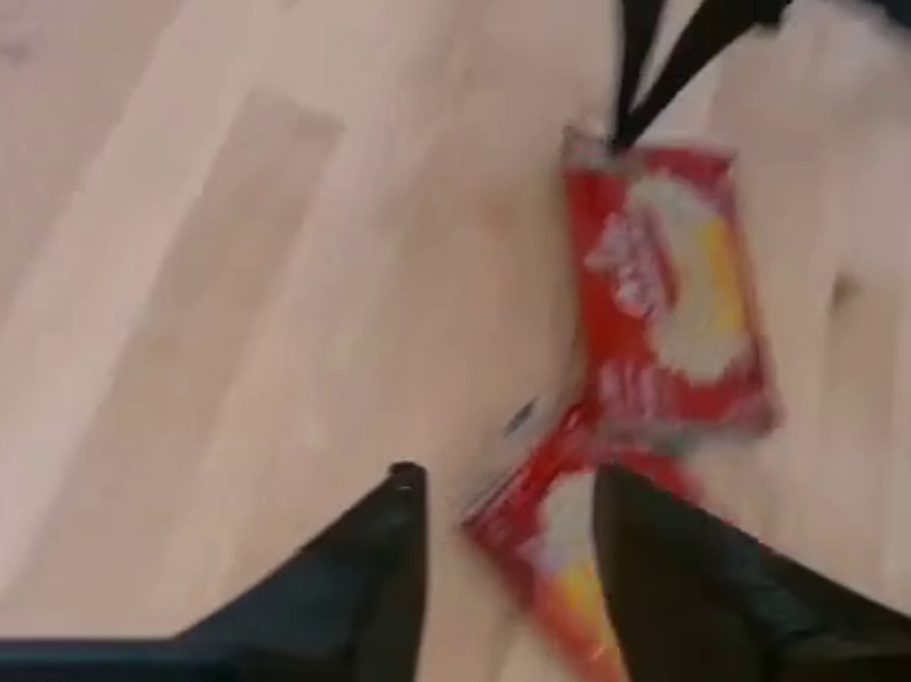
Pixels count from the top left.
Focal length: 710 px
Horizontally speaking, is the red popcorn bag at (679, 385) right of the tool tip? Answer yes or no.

yes

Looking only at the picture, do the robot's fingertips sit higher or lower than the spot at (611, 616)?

higher

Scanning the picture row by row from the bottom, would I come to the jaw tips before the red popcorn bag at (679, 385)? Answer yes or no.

yes

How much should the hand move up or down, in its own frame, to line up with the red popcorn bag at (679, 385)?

down by 5.9 centimeters

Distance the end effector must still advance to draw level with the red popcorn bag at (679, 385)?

21.7 centimeters

